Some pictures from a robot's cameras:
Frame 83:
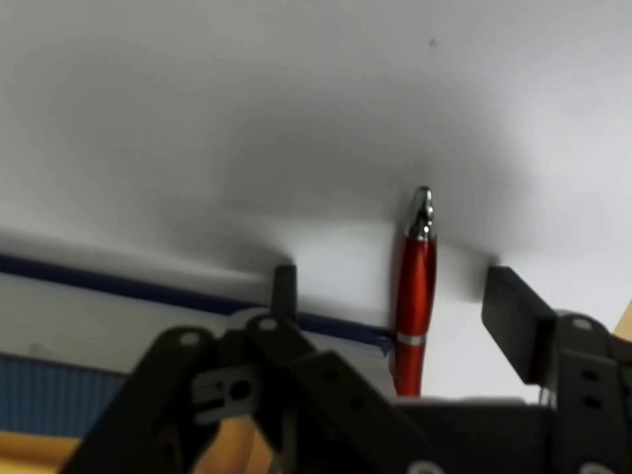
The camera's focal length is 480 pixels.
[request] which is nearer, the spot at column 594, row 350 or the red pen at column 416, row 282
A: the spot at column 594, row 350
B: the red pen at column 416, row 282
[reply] A
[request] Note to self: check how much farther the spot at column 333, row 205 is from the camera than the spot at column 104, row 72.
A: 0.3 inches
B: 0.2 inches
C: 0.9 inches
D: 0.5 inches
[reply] C
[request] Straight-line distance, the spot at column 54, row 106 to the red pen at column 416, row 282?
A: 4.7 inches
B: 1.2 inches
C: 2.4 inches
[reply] A
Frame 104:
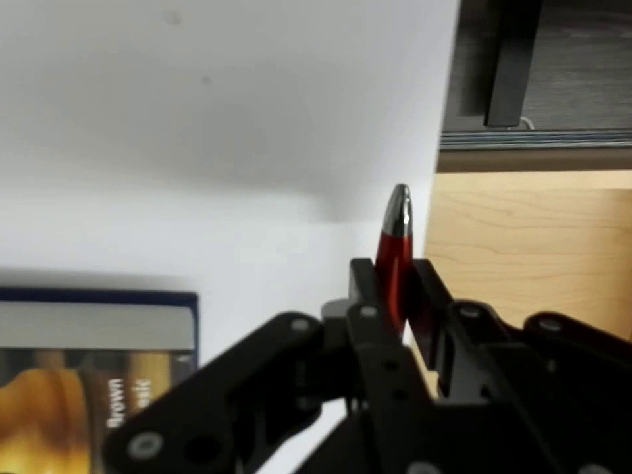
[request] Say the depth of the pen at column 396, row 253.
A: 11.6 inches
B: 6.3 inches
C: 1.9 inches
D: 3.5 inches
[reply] B
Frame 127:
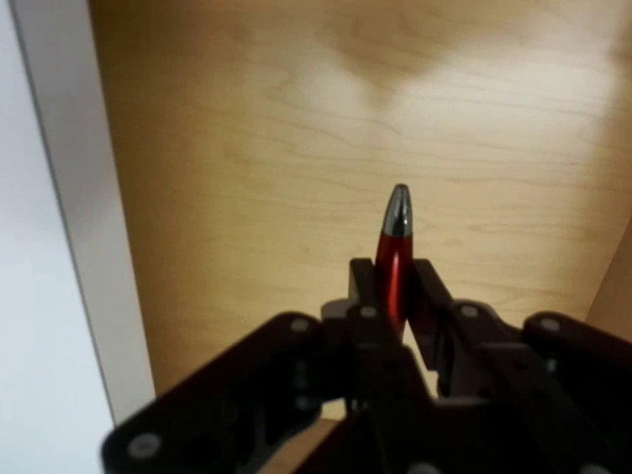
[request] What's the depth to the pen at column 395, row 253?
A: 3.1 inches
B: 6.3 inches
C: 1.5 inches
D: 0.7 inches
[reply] B
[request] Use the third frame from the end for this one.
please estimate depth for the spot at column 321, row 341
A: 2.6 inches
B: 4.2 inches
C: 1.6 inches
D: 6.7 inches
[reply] D
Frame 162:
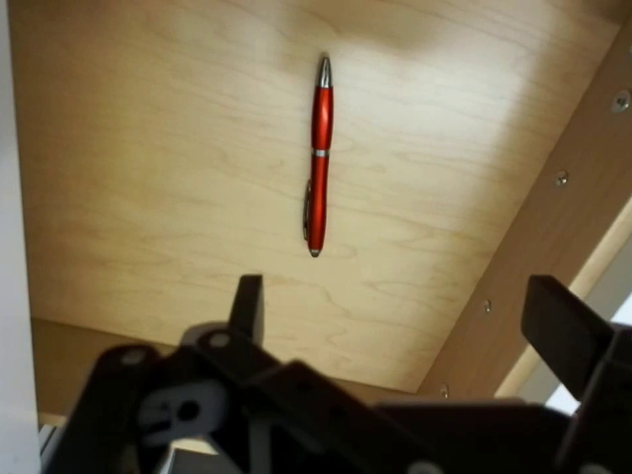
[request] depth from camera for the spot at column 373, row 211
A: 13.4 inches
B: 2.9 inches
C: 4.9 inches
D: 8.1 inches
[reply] A
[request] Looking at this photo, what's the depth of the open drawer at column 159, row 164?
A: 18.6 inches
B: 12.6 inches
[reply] B
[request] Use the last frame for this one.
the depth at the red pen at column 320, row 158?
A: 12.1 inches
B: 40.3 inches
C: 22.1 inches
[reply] A
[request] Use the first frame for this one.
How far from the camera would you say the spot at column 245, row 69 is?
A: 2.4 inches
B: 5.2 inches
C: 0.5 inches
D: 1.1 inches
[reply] B
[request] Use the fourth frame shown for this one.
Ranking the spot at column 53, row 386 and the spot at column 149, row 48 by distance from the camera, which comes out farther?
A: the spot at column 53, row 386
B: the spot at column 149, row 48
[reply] A
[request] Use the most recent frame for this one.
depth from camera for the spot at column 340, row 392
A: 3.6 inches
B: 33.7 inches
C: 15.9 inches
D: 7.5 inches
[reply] A
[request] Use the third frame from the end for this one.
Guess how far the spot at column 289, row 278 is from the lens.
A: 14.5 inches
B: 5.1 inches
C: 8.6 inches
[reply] C
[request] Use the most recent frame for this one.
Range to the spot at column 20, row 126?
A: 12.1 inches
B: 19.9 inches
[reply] A
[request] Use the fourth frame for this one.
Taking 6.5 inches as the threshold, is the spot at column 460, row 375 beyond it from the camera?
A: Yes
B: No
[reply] A
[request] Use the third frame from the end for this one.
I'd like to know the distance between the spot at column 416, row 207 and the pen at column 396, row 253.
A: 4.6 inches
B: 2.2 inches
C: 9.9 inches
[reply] B
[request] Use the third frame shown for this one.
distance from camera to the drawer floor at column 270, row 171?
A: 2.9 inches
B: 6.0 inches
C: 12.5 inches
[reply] C
